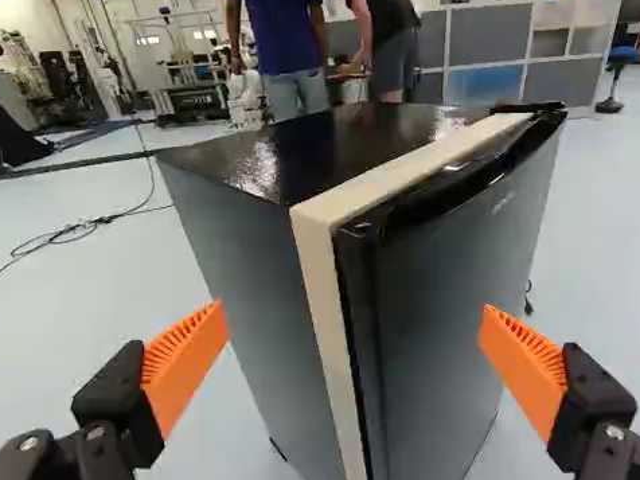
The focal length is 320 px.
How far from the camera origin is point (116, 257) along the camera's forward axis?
1.91m

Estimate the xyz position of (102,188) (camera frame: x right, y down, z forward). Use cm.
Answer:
(-192.9, -45.8, 310.3)

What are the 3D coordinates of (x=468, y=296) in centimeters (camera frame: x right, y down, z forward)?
(18.1, 6.9, 37.2)

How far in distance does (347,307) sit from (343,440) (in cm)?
25.8

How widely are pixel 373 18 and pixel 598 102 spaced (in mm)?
3471

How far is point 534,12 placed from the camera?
2.90 meters

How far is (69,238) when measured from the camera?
7.279 feet

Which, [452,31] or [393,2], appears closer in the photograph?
[393,2]

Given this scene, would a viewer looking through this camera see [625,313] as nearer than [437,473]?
No

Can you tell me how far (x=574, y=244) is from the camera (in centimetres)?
141.1

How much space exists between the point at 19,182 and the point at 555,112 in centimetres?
473.0

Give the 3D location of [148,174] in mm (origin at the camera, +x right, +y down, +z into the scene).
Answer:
(-1646, -639, 3318)

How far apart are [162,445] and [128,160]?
4437 millimetres

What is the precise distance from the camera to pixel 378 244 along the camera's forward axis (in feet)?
0.73

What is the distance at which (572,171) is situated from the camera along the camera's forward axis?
211.5cm

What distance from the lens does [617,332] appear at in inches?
38.00

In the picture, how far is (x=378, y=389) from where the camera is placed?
0.986 ft

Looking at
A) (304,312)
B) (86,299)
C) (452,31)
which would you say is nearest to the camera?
(304,312)

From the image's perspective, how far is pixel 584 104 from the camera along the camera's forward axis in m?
3.26

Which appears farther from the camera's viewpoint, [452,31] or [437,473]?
[452,31]

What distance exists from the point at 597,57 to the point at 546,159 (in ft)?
13.40

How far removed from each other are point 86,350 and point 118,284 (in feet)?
1.41

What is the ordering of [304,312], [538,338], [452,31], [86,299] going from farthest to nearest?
1. [452,31]
2. [86,299]
3. [304,312]
4. [538,338]
